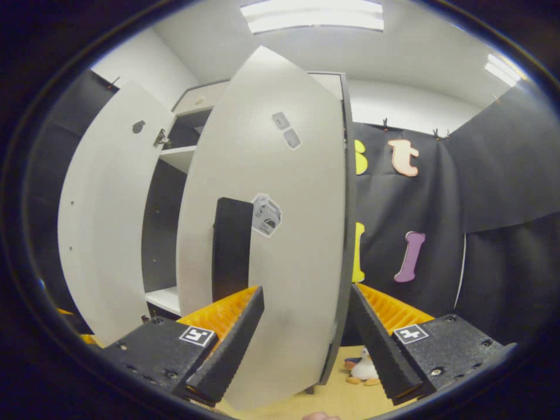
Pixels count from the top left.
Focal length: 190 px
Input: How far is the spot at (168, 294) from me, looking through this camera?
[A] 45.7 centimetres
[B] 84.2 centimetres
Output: A
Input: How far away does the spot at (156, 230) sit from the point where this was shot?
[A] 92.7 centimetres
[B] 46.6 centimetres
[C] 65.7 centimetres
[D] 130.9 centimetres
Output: B
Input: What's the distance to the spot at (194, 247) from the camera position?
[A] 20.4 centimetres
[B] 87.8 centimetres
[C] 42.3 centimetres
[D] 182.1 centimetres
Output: A
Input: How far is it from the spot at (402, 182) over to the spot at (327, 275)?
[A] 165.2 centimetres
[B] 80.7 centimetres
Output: B
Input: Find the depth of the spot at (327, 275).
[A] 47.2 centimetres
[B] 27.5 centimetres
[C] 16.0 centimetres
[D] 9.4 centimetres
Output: B
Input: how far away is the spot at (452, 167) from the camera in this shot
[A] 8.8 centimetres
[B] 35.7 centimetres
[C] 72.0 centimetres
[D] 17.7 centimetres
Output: C
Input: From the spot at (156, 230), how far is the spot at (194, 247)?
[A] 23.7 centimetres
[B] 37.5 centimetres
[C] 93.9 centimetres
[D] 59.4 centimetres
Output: B
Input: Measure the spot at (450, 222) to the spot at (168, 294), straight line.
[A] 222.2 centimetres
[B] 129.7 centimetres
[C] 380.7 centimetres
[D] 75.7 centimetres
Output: B
